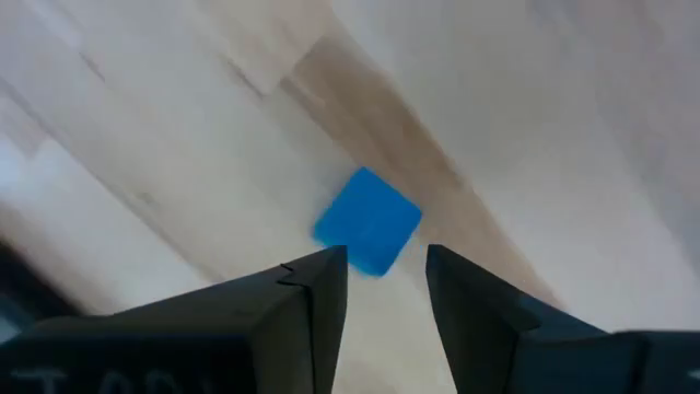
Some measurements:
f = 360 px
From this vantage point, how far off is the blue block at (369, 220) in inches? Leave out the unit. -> 5.3
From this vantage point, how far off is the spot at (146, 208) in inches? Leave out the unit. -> 6.5
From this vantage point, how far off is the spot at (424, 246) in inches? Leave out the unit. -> 5.6
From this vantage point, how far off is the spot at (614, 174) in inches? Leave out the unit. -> 4.5
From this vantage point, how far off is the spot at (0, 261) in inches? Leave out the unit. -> 7.9
